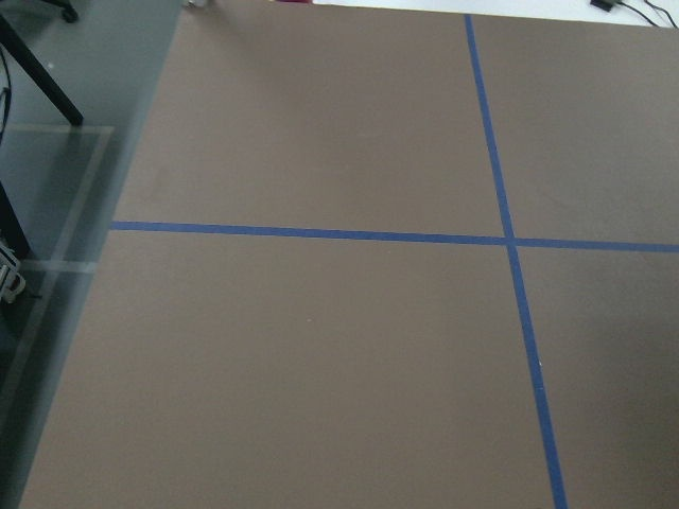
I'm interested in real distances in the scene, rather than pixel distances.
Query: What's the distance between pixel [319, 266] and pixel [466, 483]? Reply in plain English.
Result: Best guess: 9.5 inches.
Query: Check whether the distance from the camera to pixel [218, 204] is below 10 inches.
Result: No
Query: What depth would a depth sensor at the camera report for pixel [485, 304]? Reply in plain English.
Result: I'd say 19.5 inches.
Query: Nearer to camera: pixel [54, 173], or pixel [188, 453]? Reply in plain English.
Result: Going with pixel [188, 453].
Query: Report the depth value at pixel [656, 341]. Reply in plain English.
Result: About 18.9 inches.
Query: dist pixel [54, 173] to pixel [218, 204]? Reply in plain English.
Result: Straight line: 56.2 inches.
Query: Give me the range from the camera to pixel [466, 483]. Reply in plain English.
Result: 15.6 inches.
